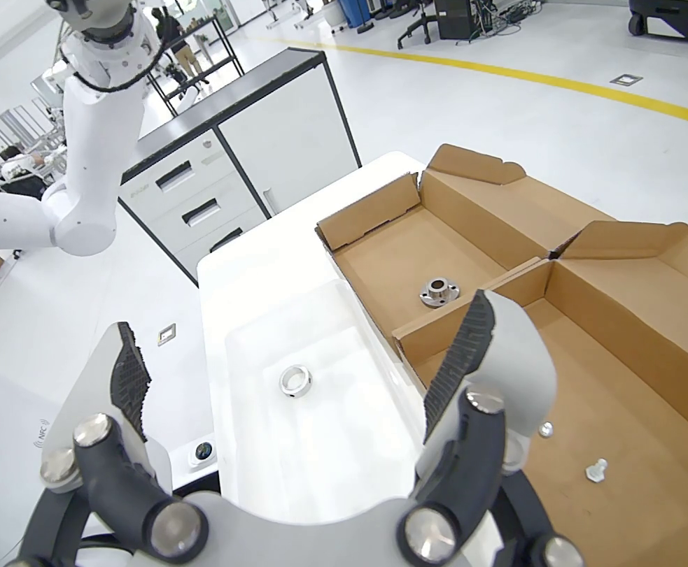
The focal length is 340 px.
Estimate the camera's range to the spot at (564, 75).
About 219 cm from the camera.
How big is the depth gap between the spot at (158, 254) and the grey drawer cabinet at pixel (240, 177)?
by 136 cm
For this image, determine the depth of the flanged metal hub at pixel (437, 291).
51 cm from the camera.
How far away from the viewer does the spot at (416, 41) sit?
The spot at (416, 41) sits about 361 cm away.
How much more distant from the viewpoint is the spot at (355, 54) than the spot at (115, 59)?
The gap is 368 cm.
